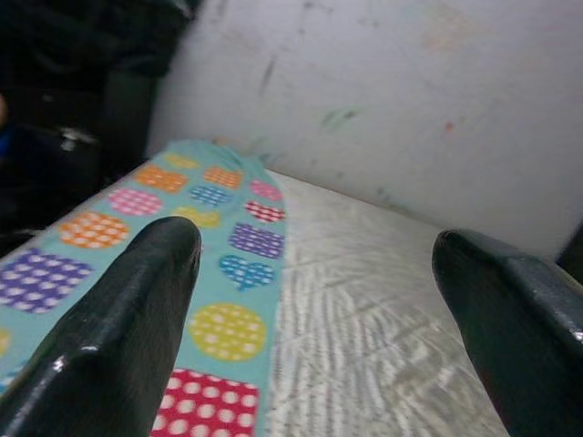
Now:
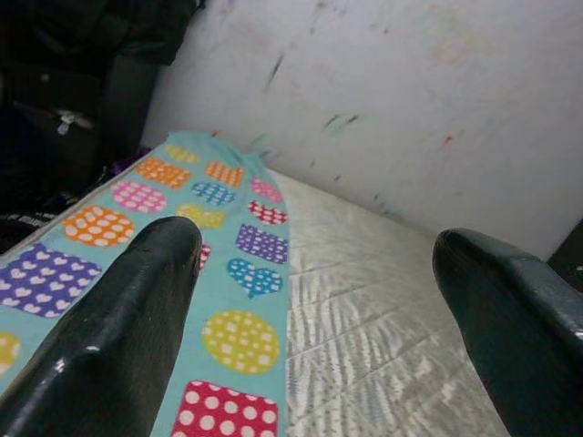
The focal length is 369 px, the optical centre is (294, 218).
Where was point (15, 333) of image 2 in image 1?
[5, 329]
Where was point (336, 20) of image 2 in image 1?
[324, 18]
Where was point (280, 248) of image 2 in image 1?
[275, 244]
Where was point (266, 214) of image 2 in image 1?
[263, 212]
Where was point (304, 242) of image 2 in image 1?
[301, 237]
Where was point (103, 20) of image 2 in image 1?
[95, 39]
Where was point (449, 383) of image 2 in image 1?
[447, 368]
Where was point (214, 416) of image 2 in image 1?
[194, 400]
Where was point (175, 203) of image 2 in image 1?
[171, 206]
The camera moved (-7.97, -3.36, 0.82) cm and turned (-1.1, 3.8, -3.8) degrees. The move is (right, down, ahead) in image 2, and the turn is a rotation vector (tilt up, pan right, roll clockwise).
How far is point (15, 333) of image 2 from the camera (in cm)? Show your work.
In image 1: (5, 329)
Lens distortion: small
Corrected for the turn = (5, 329) rotated by (1.1, -3.8, 3.8) degrees = (-42, 306)
Parallax in x = -42 - 15 = -57 px
Pixels from centre = -42 - 294 = -336 px
Depth = (focal length · move right - pixels from centre · move ahead) / parallax = (369 · (-7.97) - (-336) · 0.82) / (-57) = (-2940.93 - (-275.52)) / (-57) = -2665.41 / (-57) = 46.8 cm
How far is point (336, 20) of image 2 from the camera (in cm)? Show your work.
In image 1: (324, 18)
Lens distortion: small
Corrected for the turn = (324, 18) rotated by (1.1, -3.8, 3.8) degrees = (313, 11)
Parallax in x = 313 - 336 = -23 px
Pixels from centre = 313 - 294 = 19 px
Depth = (focal length · move right - pixels from centre · move ahead) / parallax = (369 · (-7.97) - 19 · 0.82) / (-23) = (-2940.93 - 15.58) / (-23) = -2956.51 / (-23) = 128.5 cm
